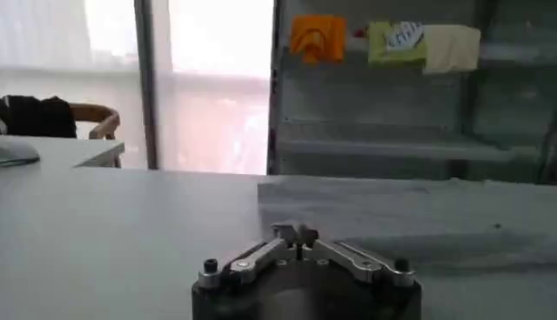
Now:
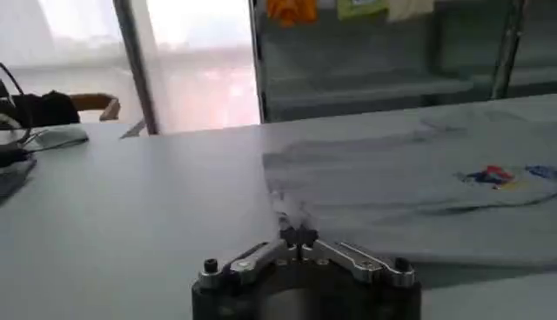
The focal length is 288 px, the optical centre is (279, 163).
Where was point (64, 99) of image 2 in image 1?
[65, 107]
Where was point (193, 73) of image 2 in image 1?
[204, 99]
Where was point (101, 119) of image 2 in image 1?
[91, 135]
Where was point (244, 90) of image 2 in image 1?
[254, 125]
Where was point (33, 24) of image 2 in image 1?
[52, 29]
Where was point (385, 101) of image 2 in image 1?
[407, 158]
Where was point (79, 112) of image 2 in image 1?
[77, 123]
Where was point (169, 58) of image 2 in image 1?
[181, 81]
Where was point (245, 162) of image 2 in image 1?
[214, 237]
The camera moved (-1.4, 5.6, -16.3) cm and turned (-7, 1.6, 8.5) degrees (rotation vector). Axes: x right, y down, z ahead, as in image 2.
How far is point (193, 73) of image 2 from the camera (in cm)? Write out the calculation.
Same point in image 1: (204, 99)
Lens distortion: small
With the camera's turn undone = (204, 99) rotated by (7, -1.6, -8.5) degrees = (181, 73)
Shift in x = 181 − 193 = -12 px
Pixels from centre = 181 − 279 = -98 px
Depth = (focal length × move right − pixels from centre × move ahead) / shift = (288 × (-1.4) − (-98) × (-16.3)) / (-12) = (-403.2 − 1597.4) / (-12) = -2000.6 / (-12) = 166.7 cm
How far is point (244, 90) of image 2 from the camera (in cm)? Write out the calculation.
Same point in image 1: (254, 125)
Lens distortion: small
With the camera's turn undone = (254, 125) rotated by (7, -1.6, -8.5) degrees = (237, 93)
Shift in x = 237 − 244 = -7 px, too small to triangulate
Depth by eye ≈ 171.1 cm
